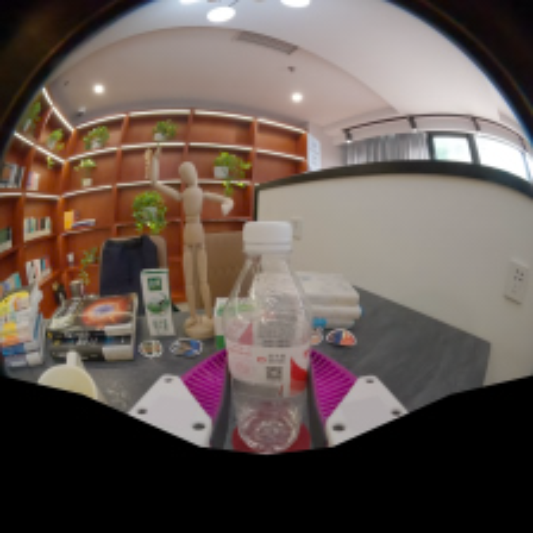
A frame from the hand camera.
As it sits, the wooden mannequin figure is 32.8 centimeters tall.
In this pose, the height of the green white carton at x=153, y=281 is 13.0 centimeters.
